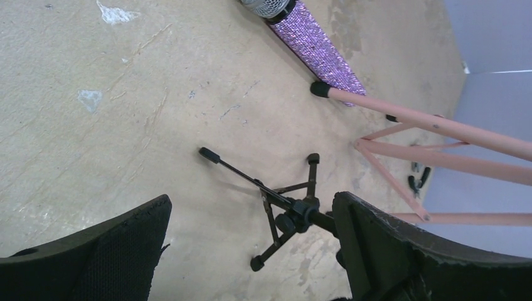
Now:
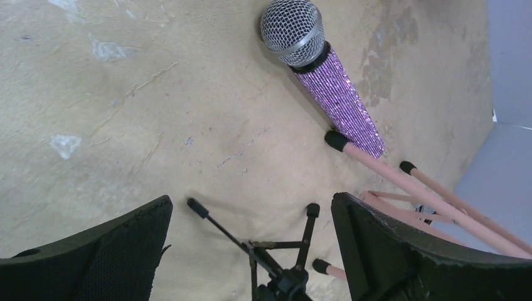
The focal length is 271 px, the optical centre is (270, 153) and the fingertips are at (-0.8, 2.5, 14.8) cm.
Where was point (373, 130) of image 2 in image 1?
[353, 76]
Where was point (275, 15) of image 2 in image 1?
out of view
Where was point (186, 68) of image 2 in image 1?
[179, 28]
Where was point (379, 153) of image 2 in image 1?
[362, 97]
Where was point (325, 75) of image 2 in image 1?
[298, 21]
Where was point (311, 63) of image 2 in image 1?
[282, 11]
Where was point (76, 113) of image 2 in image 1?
[95, 71]
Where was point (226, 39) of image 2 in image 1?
[208, 2]
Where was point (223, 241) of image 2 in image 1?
[236, 192]
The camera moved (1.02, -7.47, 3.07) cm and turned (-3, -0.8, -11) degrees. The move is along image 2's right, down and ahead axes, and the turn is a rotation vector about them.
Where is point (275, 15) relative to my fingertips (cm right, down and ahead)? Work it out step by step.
Same point in image 1: out of view, so can't triangulate
Depth ≈ 20.8 cm
Right of the camera = (x − centre x) × depth / focal length = (275 − 270) × 20.8 / 271 = 0.4 cm
Down from the camera = (y − centre y) × depth / focal length = (15 − 153) × 20.8 / 271 = -10.6 cm
From the fingertips = (right, down, depth) − fingertips = (0.4, -10.6, 20.8) − (-0.8, 2.5, 14.8) = (1.2, -13.1, 6.0) cm
Would the fingertips close on that exact spot? no
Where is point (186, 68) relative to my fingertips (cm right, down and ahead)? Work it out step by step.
Same point in image 1: (179, 28)
Lens distortion: small
Without the rotation = (179, 28) rotated by (3, 0.8, 11) degrees = (208, -4)
Shift in y = -4 − 68 = -72 px
Pixels from centre = -4 − 153 = -157 px
Depth = (focal length × move down − pixels from centre × move ahead) / shift = (271 × (-7.47) − (-157) × 3.07) / (-72) = (-2024.37 − (-481.99)) / (-72) = -1542.38 / (-72) = 21.4 cm
Right of the camera = (x − centre x) × depth / focal length = (186 − 270) × 21.4 / 271 = -6.6 cm
Down from the camera = (y − centre y) × depth / focal length = (68 − 153) × 21.4 / 271 = -6.7 cm
From the fingertips = (right, down, depth) − fingertips = (-6.6, -6.7, 21.4) − (-0.8, 2.5, 14.8) = (-5.8, -9.2, 6.6) cm
Would the fingertips close on that exact spot? no
